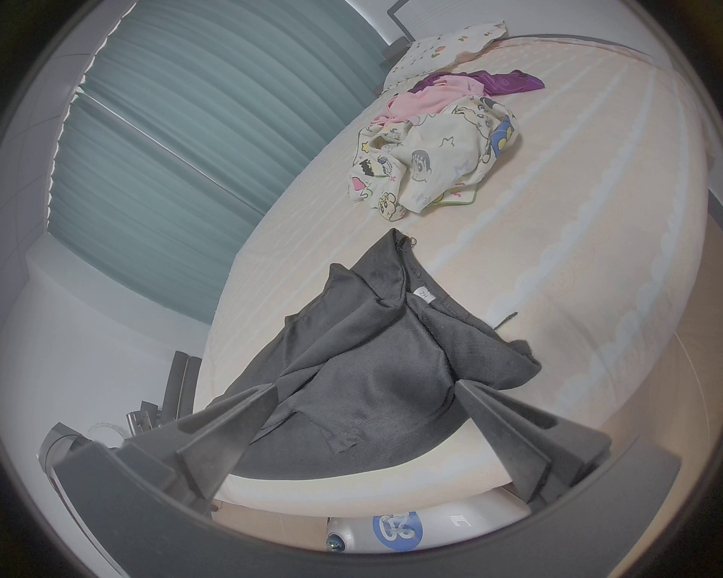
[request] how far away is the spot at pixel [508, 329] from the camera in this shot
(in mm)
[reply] 116
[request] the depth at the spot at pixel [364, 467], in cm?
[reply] 12.5
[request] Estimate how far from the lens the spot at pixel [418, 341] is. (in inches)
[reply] 5.7
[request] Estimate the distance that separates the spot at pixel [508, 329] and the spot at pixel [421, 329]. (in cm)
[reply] 6.5
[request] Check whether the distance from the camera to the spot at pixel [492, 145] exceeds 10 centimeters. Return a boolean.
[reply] True
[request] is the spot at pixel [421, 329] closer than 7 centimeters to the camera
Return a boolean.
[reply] False
